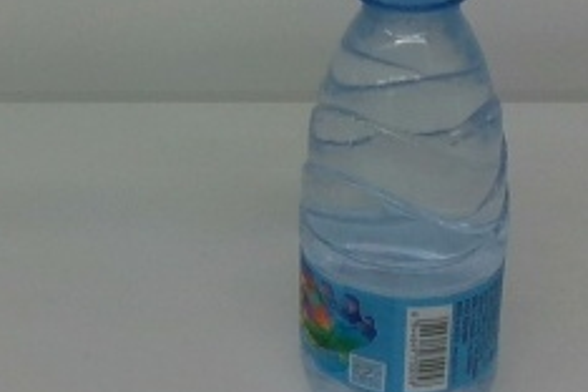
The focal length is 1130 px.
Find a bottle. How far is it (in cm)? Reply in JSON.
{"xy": [405, 177], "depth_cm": 33.4}
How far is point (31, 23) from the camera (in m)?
0.67
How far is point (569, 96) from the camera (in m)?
0.66
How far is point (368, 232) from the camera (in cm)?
34.0
